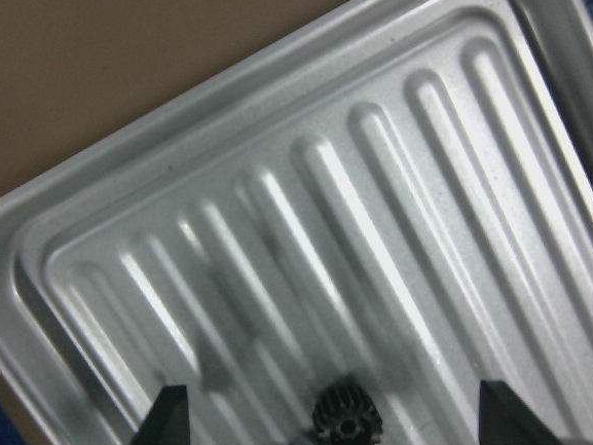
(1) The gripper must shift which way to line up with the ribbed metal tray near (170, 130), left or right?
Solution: I'm going with left.
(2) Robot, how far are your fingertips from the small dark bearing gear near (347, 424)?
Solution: About 1.1 centimetres.
